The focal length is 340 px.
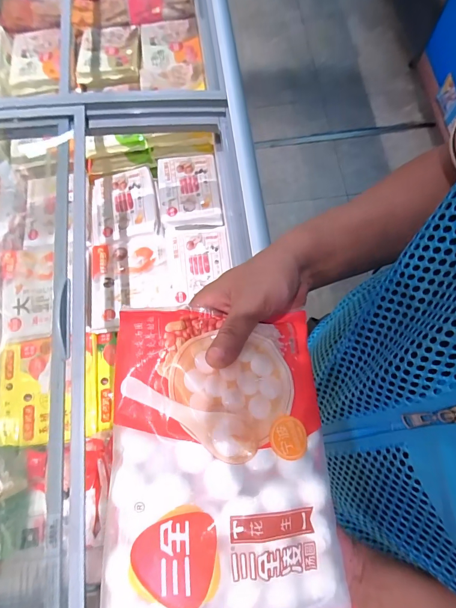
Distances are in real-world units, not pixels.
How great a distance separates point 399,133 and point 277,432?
201.6 centimetres

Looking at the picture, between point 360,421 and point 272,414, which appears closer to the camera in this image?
point 272,414

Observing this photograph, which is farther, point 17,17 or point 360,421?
point 17,17

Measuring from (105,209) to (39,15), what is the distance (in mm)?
711

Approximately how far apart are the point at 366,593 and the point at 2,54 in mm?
1524

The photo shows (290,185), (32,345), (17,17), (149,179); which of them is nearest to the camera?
(32,345)

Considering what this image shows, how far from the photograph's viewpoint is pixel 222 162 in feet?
2.750

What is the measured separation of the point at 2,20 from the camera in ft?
3.864

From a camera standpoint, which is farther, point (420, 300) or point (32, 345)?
point (32, 345)

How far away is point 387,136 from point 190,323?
1952 mm

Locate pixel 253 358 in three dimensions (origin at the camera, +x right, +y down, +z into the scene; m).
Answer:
(0.020, 0.043, 0.263)

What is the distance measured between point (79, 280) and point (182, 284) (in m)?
0.289

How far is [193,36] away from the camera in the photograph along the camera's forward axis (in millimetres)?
1141

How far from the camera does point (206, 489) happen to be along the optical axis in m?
0.230

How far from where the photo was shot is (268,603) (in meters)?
0.210

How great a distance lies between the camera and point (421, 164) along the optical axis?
34.5 centimetres

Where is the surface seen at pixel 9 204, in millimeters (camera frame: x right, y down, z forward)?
(-600, -272, 964)

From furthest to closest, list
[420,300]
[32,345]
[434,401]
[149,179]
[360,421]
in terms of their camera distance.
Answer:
1. [149,179]
2. [32,345]
3. [360,421]
4. [420,300]
5. [434,401]

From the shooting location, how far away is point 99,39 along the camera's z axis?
46.29 inches

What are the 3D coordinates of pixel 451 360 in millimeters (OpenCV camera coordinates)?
(136, 34, 202)

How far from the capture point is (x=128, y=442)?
234 mm

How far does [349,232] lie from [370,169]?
1.703 meters

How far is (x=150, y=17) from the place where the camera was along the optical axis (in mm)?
1175
